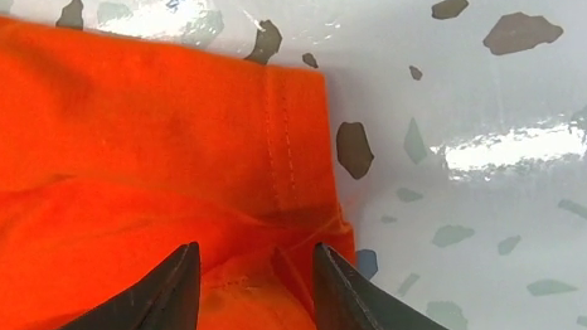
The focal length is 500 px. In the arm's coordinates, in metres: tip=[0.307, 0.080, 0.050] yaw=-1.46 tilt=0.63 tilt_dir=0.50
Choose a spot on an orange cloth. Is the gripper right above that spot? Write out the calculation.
Orange cloth: at (32, 161)
Where the gripper would land: (277, 225)
Offset right in the picture ≈ -0.098 m
Offset up in the picture ≈ 0.018 m
Picture right, in the arm's axes = (cos(yaw), sin(yaw)) = (cos(-1.46), sin(-1.46)) = (0.111, -0.994)
Picture up, in the arm's axes = (-sin(yaw), cos(yaw)) = (0.994, 0.111)
Move = offset right * picture right + offset up * picture up = -0.098 * (0.111, -0.994) + 0.018 * (0.994, 0.111) = (0.007, 0.099) m
New position = tip + move = (0.307, 0.080) + (0.007, 0.099) = (0.314, 0.179) m
Distance to move = sqrt(0.007^2 + 0.099^2) = 0.099 m
Lined up (within 0.02 m)? 0.099 >= 0.02, so no
